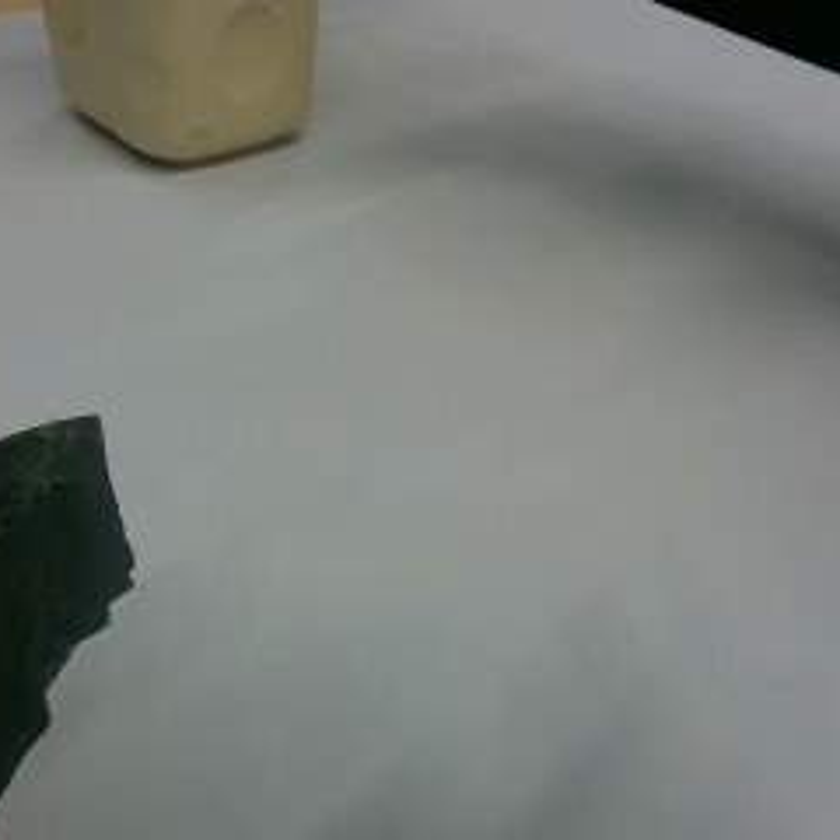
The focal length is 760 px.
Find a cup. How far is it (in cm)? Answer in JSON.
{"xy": [183, 68], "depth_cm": 26.1}
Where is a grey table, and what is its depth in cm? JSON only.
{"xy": [463, 435], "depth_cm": 21.1}
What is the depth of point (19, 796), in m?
0.130
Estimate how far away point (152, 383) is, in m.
0.207
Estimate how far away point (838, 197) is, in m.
0.372
